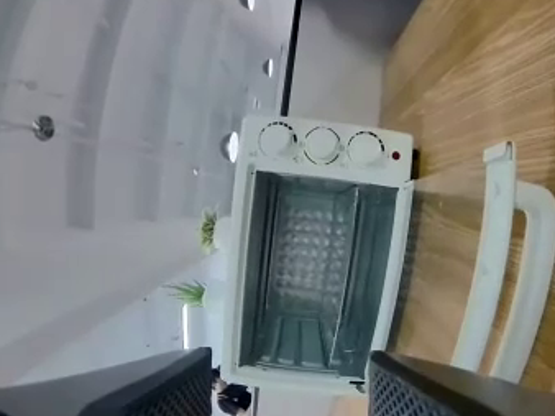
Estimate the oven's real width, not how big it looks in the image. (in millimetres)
253 millimetres
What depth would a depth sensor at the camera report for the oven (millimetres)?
582 millimetres
